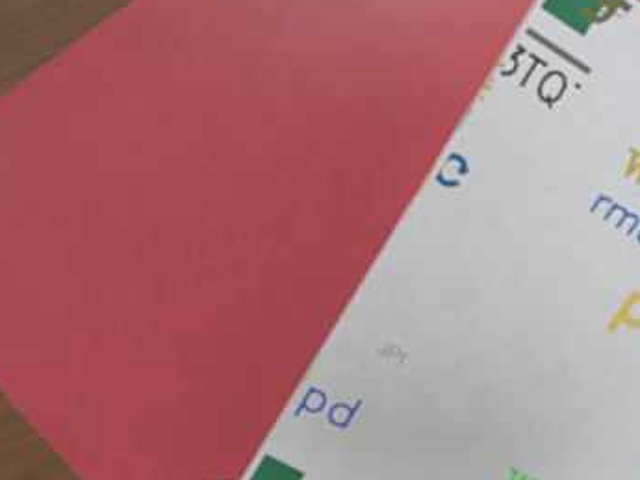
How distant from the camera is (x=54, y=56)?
21.8 cm

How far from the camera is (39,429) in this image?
244mm

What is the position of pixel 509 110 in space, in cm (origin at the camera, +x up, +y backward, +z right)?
(3.2, -19.8, 4.6)

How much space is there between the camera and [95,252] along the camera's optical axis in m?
0.229

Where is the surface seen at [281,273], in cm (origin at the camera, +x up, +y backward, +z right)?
(-0.9, -22.5, -1.0)

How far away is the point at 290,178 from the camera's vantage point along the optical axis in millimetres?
219

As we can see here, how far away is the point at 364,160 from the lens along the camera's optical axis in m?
0.215

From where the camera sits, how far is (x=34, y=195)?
22.7cm

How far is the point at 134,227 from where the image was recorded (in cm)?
22.6

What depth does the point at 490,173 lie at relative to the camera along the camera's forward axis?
0.203 m
